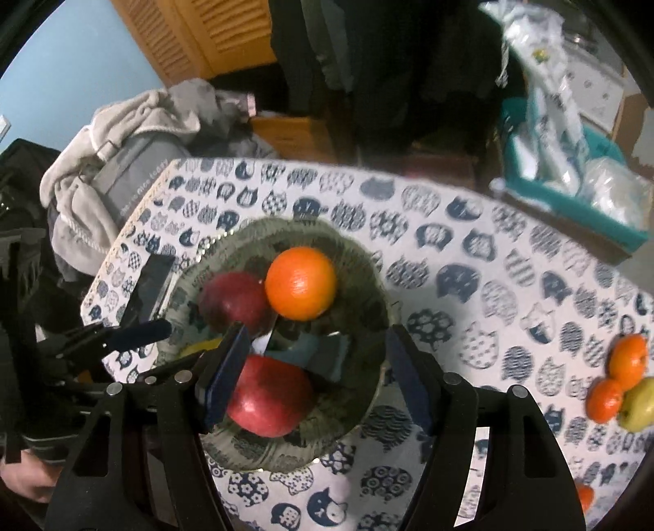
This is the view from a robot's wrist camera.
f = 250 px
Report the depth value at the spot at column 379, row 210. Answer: 0.266 meters
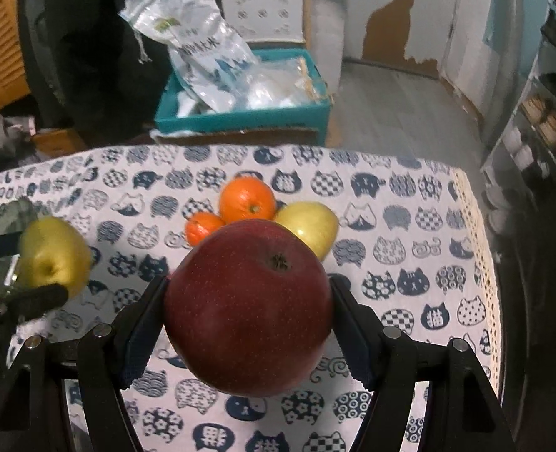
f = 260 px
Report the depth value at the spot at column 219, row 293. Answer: 0.078 meters
